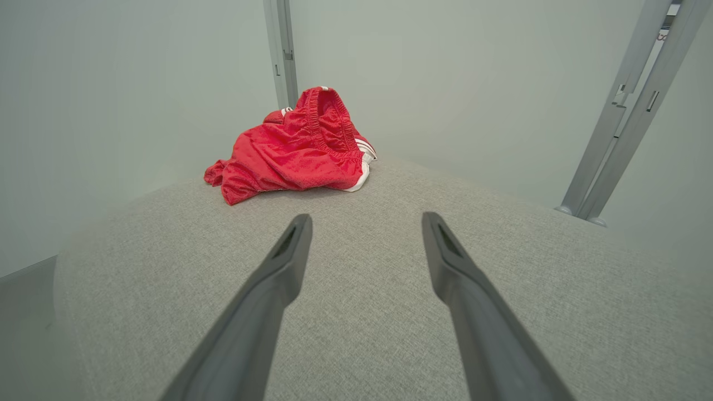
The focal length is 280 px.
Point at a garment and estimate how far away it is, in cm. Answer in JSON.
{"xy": [305, 151], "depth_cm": 39.4}
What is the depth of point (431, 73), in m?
0.701
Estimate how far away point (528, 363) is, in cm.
5.4
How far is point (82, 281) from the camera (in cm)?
28.5
